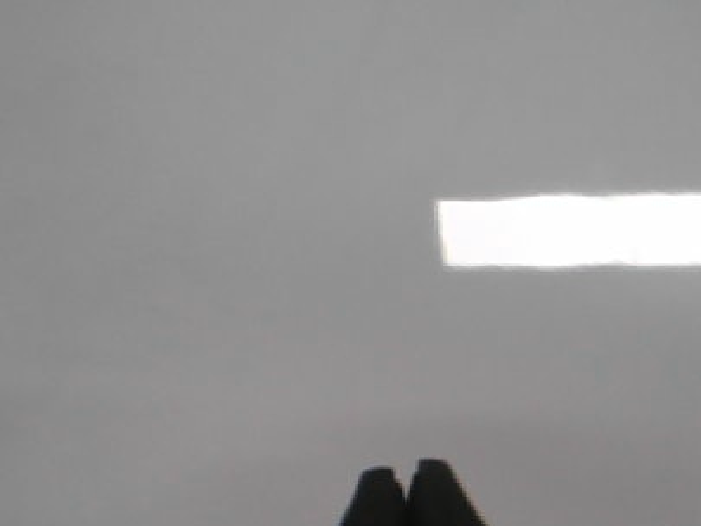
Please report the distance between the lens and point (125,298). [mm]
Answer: about 228 millimeters
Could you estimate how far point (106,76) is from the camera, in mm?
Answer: about 264 millimeters
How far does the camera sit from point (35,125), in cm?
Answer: about 26.0 centimeters
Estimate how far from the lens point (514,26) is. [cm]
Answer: about 24.3 centimeters
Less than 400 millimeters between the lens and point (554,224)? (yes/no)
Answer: yes
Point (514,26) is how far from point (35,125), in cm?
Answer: about 14.3 centimeters
